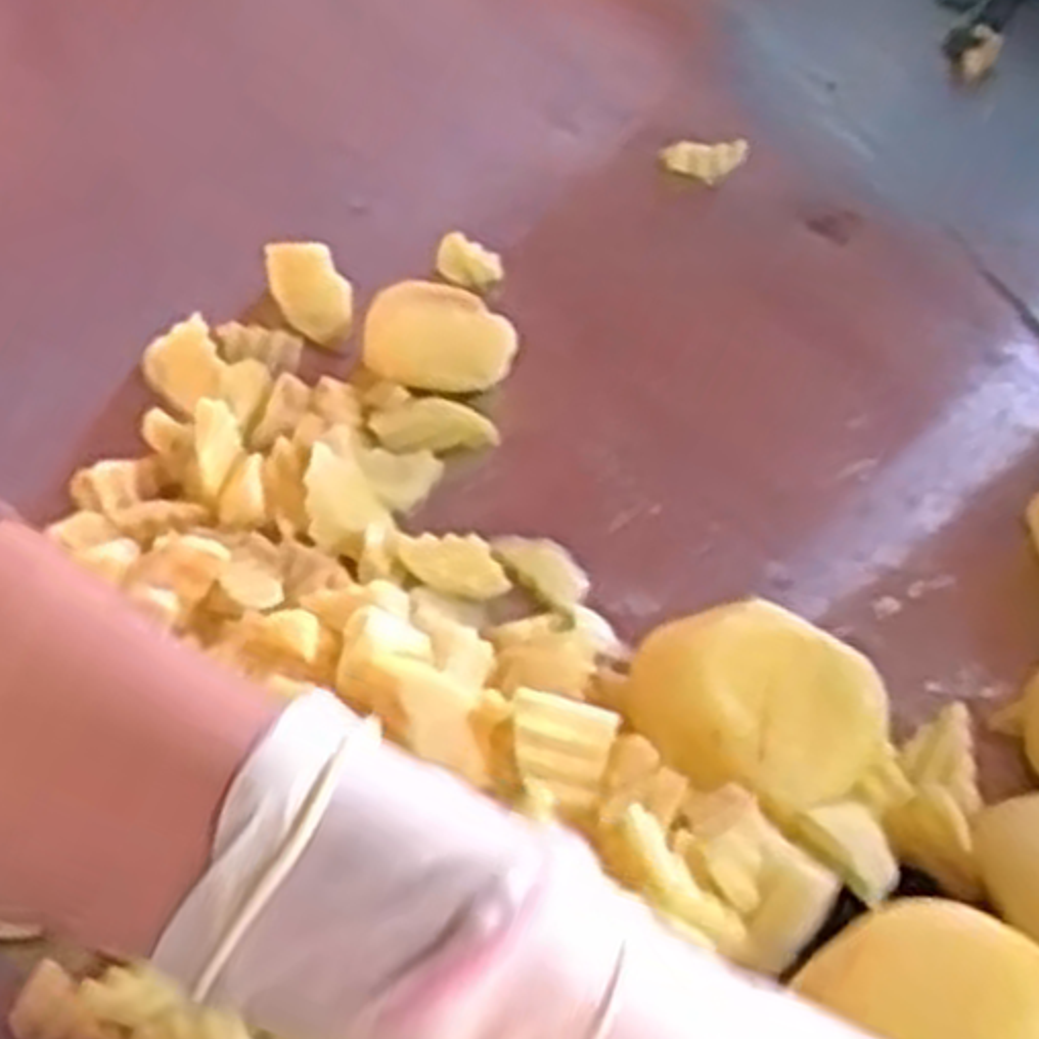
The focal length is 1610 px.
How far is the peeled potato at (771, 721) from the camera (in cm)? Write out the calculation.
Edges: (620, 707), (890, 707)
Physical size: about 7.4 cm
Size in pixels = 890 - 620 = 270 px
Distance from the camera = focal length * physical size / size in pixels = 1610 * 7.4 / 270 = 44.1 cm
